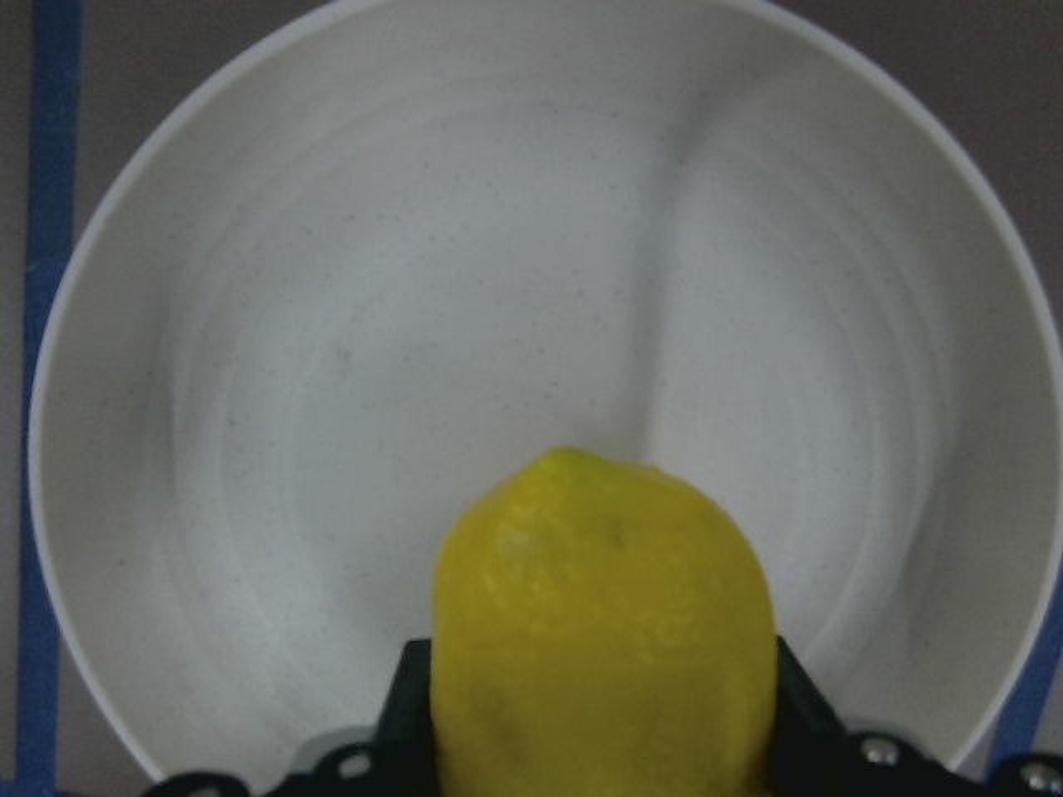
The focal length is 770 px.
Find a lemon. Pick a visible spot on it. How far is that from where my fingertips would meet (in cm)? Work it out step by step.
Where the fingertips would meet: at (591, 676), depth ≈ 16.0 cm
Lemon: at (603, 635), depth ≈ 12.4 cm
Ahead = object depth - fingertip depth = 12.4 - 16.0 = -3.6 cm
Right of the fingertips ≈ -0.1 cm
Down from the fingertips ≈ -2.0 cm
Total distance = √(ahead² + right² + down²) = √((-3.6)² + (-0.1)² + (-2.0)²) = 4.1 cm
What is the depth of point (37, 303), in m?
0.168
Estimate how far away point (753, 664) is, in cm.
13.0
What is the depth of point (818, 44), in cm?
13.0
